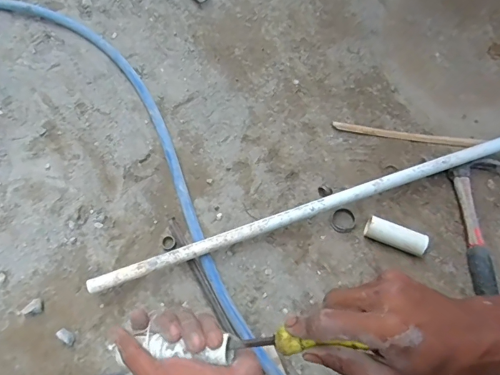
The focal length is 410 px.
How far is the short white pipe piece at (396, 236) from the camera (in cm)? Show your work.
Endpoints: (365, 224), (427, 248)
Physical span ≈ 9.8 cm
Apparent span = √((427 − 365)² + (248 − 224)²) = 66 px
Depth = focal length × physical span ÷ apparent span = 410 × 9.8 ÷ 66 = 60.9 cm
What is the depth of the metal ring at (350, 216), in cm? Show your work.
Endpoints: (330, 223), (355, 223)
Physical span ≈ 3.9 cm
Apparent span = 355 − 330 = 25 px
Depth = focal length × physical span ÷ apparent span = 410 × 3.9 ÷ 25 = 64.0 cm
